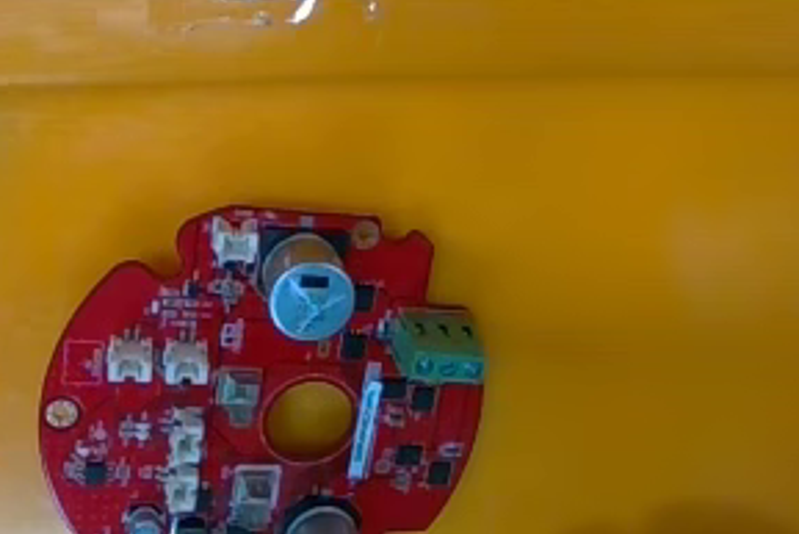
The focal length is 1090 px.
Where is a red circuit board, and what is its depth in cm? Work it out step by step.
Pixel: (100, 452)
Opposite edges: (47, 476), (391, 355)
Size in the image = √((391 − 47)² + (476 − 355)²) = 365 px
Actual size ≈ 7.5 cm
Depth = focal length × actual size / size in the image = 1090 × 7.5 / 365 = 22.4 cm
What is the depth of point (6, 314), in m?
0.226
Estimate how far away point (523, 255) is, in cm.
22.9
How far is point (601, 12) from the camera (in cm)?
15.1
